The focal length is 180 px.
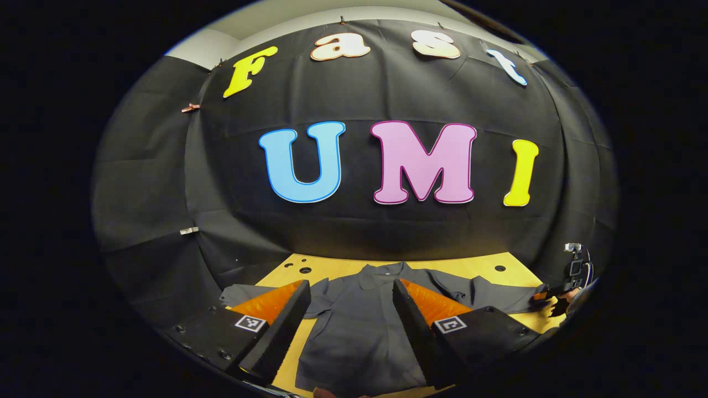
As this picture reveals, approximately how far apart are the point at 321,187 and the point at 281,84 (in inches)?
20.50

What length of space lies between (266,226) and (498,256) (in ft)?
3.60

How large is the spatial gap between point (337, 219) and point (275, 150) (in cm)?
38.7

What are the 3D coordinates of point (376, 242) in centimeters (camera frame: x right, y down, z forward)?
(9.2, 17.9, 68.5)

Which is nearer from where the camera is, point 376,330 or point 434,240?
point 376,330

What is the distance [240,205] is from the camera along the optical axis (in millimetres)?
721

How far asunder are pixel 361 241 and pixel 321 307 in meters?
0.34

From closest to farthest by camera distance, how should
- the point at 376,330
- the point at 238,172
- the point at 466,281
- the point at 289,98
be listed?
1. the point at 376,330
2. the point at 466,281
3. the point at 289,98
4. the point at 238,172

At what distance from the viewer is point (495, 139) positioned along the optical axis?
17.42 inches

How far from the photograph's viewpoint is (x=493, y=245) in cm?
57.9

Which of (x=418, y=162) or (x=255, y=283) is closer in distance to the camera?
(x=418, y=162)

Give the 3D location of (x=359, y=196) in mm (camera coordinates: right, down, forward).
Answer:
(21, -27, 619)

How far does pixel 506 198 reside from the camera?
0.50 metres

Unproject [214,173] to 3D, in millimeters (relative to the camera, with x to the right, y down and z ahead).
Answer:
(-696, -171, 676)

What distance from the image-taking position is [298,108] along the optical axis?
54.2cm

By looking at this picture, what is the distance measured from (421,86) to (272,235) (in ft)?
3.07

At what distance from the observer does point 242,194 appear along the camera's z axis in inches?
27.43

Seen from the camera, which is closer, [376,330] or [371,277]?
[376,330]

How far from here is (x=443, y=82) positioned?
1.371 feet

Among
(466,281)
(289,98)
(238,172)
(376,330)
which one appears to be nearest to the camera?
(376,330)

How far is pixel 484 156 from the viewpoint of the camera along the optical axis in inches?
18.83

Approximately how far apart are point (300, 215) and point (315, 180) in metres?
0.18

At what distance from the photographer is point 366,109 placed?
514mm
